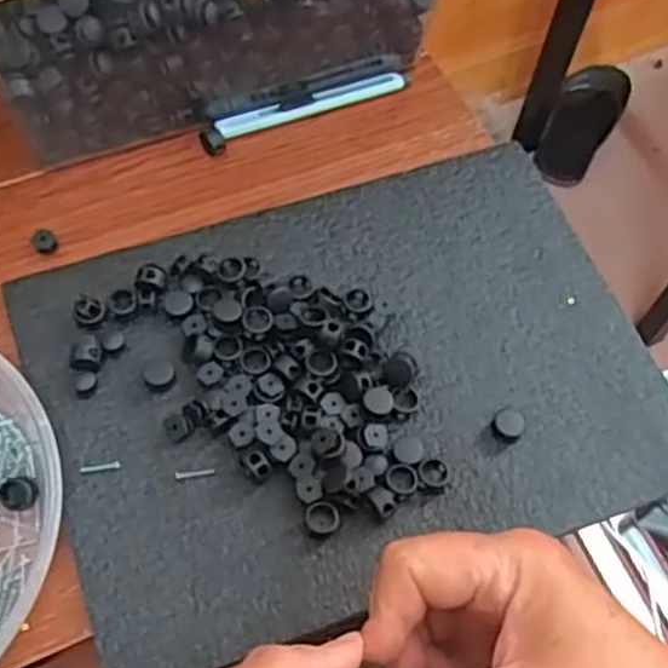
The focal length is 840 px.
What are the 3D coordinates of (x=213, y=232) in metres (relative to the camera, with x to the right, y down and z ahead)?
(-0.075, -0.062, 0.529)

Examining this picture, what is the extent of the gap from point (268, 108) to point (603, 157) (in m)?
0.919

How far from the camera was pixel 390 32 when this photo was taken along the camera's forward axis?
0.588 m

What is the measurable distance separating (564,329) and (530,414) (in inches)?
2.41

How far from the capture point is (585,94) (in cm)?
133.0

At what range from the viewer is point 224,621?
39.9 cm

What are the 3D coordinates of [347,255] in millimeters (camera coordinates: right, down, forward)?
(9, -48, 520)

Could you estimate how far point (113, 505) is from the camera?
42.9 centimetres

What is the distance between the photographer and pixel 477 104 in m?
1.355

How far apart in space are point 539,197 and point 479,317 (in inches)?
4.14

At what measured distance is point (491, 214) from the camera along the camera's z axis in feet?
1.782

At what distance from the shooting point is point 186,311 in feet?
1.590

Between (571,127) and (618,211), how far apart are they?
0.499 feet

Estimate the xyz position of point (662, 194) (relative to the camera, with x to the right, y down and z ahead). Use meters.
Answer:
(0.505, -0.214, 1.305)

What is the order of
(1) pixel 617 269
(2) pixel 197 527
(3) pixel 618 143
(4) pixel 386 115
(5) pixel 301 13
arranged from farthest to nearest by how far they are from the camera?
1. (3) pixel 618 143
2. (1) pixel 617 269
3. (4) pixel 386 115
4. (5) pixel 301 13
5. (2) pixel 197 527

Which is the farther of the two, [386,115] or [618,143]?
[618,143]

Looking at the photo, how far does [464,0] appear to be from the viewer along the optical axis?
4.045 feet

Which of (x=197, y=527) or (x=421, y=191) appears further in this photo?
(x=421, y=191)

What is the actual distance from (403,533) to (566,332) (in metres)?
0.161

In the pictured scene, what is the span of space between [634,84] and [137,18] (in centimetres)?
118.3

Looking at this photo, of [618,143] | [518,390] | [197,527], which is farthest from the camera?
[618,143]

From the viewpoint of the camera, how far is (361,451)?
1.440 feet

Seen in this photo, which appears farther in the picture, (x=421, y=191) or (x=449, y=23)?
(x=449, y=23)
